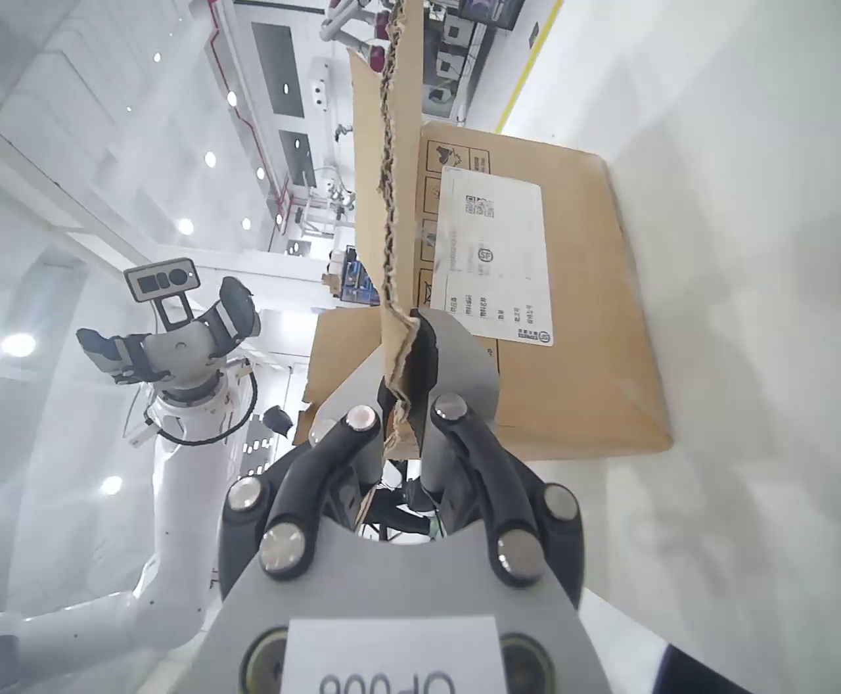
From this view, does the white label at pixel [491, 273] appear wider than 0.052 meters?

Yes.

How should the white label at pixel [491, 273] be displaced, using the camera's left/right, up/down and forward/back directions, so that it sits where the box at pixel [585, 396] is? Answer in m. Count right and up and forward as positive.

(+0.047, -0.071, -0.021)

